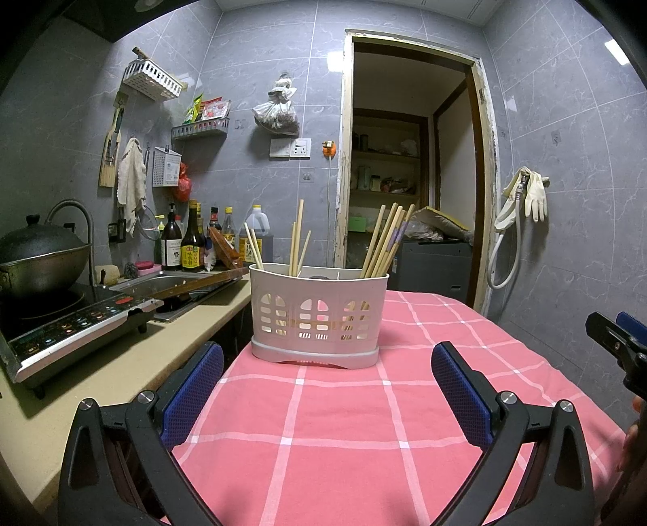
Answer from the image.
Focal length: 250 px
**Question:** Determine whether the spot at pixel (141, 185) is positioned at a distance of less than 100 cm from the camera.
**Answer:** Yep.

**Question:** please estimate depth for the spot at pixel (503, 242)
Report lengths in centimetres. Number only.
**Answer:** 94.3

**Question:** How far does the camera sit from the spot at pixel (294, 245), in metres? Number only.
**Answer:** 0.373

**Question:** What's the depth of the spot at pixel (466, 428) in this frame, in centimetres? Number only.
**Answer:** 6.6

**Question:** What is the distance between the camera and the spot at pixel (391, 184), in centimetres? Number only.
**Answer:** 219.6

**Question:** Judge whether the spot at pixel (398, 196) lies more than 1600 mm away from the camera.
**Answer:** Yep.

